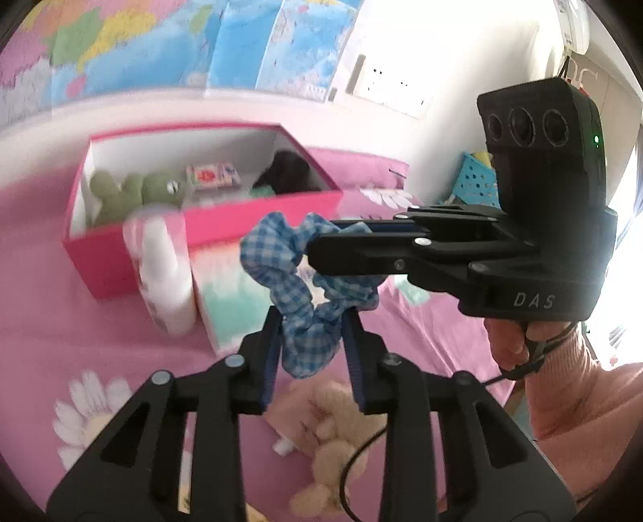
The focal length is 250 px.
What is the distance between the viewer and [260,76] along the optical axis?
0.970ft

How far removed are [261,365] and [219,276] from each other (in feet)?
0.40

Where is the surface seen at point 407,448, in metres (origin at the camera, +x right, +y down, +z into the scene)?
(0.024, 0.049, 0.044)

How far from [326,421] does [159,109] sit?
40.9 centimetres

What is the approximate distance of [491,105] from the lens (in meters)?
0.10

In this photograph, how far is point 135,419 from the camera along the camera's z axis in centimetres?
4.6

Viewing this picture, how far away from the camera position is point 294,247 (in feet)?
0.36

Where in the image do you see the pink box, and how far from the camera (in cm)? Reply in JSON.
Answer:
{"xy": [224, 225], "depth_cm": 20.6}

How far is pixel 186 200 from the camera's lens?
0.28 m

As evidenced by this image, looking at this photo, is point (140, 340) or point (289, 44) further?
point (289, 44)

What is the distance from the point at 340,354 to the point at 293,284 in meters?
0.15

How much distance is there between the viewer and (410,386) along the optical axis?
0.210 feet

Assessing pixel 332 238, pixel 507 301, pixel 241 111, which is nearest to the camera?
pixel 507 301

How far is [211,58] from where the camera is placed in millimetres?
238

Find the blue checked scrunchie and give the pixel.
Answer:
(309, 297)

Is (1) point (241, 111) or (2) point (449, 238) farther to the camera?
(1) point (241, 111)

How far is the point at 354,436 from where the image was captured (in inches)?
5.52

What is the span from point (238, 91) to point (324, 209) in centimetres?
22.7

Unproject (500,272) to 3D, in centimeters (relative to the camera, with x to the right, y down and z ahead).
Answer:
(6.8, 0.7, 7.0)
